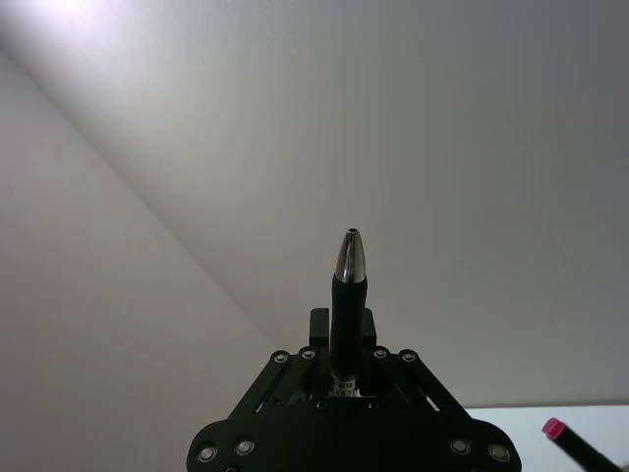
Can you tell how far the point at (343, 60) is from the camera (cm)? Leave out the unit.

37.9

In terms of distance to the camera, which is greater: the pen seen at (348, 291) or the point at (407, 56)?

point at (407, 56)

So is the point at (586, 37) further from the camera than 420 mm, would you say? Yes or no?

no

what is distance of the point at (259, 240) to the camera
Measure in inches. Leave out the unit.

27.4

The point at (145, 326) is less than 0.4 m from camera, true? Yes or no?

no

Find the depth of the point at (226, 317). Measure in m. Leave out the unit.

0.896

